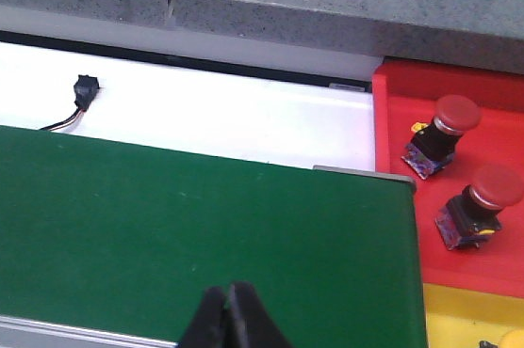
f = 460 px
The gripper's vertical error to the red tray near (408, 87), expressed in its own frame, is four millimetres up.
Relative to my fingers, the red tray near (408, 87) is on my right.
Compared with the jaws, the yellow tray near (463, 318) is off to the right.
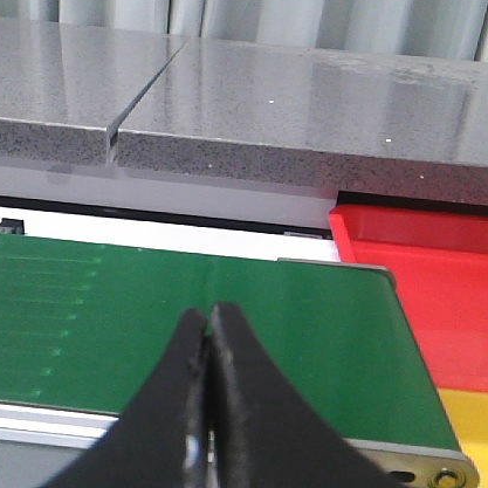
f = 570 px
Relative to my fingers, the green conveyor belt near (4, 317) is on my left.
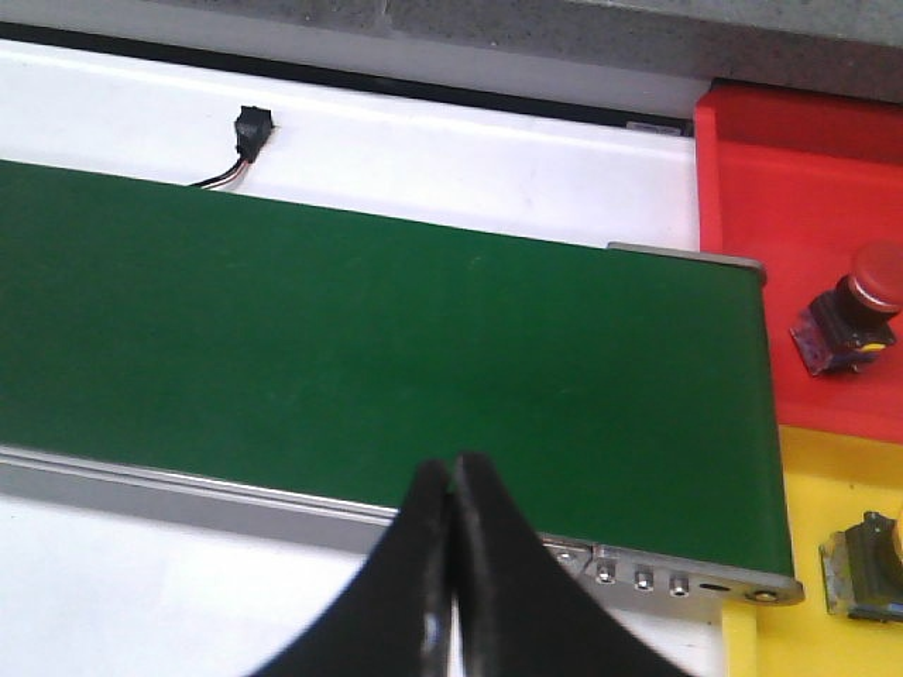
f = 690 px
Relative to my fingers, the red button near (879, 260) is on my right.
